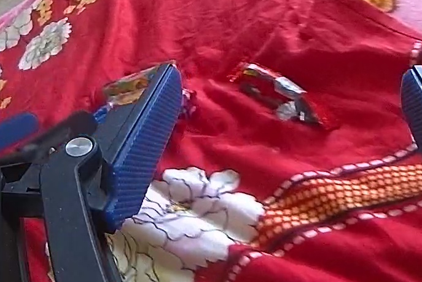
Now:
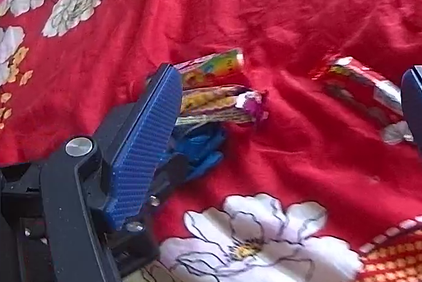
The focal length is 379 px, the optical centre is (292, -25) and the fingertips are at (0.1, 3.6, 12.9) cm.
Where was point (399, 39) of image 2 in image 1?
[294, 46]
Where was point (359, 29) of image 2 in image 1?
[266, 43]
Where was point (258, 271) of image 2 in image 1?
[186, 219]
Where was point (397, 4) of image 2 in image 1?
[296, 21]
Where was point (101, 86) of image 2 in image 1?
[69, 101]
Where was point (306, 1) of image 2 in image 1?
[228, 26]
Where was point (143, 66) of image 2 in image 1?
[103, 82]
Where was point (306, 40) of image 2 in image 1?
[227, 54]
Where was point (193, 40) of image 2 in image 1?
[141, 61]
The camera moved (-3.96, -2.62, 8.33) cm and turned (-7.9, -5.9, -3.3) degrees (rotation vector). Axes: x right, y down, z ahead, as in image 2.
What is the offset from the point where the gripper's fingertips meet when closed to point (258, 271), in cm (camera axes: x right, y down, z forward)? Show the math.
In image 1: (186, 219)
Lens distortion: too large to triangulate
Depth by eye: about 15.4 cm
Right of the camera: about -1.8 cm
Down from the camera: about 15.7 cm
Offset = (right, down, depth) - fingertips = (-1.8, 15.7, 15.4) - (0.1, 3.6, 12.9) = (-1.9, 12.1, 2.5) cm
Between the fingers? no
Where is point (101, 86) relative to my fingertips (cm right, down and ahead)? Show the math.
In image 1: (69, 101)
Lens distortion: too large to triangulate
Depth by eye: about 28.8 cm
Right of the camera: about -16.6 cm
Down from the camera: about 9.6 cm
Offset = (right, down, depth) - fingertips = (-16.6, 9.6, 28.8) - (0.1, 3.6, 12.9) = (-16.7, 6.0, 15.9) cm
Between the fingers? no
